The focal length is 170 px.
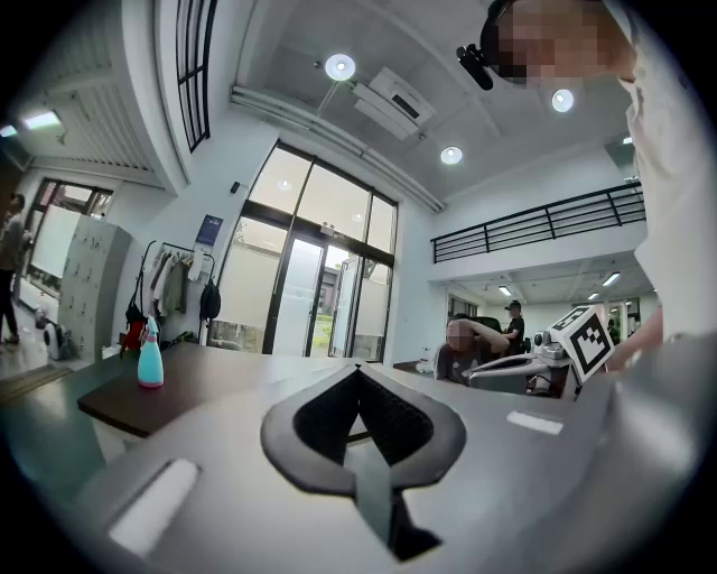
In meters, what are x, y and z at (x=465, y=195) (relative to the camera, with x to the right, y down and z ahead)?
(3.009, -2.494, 3.972)

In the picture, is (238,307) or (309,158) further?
(309,158)

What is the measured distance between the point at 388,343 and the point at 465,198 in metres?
4.38

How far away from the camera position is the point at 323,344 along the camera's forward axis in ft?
11.23

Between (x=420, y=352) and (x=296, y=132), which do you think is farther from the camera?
(x=420, y=352)

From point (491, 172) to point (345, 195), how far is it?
12.368 feet

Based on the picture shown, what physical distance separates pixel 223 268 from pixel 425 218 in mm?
5017

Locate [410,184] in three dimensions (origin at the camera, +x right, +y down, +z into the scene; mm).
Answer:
(1383, -2639, 3987)

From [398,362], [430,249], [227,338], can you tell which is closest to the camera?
[227,338]

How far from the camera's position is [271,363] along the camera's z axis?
0.76 m

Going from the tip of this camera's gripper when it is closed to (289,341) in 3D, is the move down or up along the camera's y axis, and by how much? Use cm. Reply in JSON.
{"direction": "down", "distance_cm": 91.2}

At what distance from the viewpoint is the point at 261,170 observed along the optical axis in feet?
8.30

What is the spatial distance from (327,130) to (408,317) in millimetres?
4459

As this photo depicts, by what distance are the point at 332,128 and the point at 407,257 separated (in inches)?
129.80

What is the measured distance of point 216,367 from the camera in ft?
1.73

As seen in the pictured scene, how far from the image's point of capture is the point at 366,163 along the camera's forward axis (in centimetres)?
348.1

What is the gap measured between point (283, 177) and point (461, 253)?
4.37m

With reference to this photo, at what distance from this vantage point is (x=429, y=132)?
3071 mm

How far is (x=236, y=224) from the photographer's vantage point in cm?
231.5

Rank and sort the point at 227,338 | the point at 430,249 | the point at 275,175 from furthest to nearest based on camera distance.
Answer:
the point at 430,249, the point at 275,175, the point at 227,338

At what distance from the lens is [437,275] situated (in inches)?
167.44

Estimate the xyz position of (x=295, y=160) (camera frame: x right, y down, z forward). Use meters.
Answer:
(-1.298, -2.562, 2.939)

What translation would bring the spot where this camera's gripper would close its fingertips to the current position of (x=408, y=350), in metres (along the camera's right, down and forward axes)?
(1.174, 1.497, 3.643)

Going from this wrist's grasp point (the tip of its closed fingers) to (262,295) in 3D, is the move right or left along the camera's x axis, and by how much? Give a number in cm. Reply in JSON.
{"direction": "left", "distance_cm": 154.0}

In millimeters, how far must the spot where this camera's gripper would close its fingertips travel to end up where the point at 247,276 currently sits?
2894

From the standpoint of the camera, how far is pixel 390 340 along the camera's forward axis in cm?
360.3
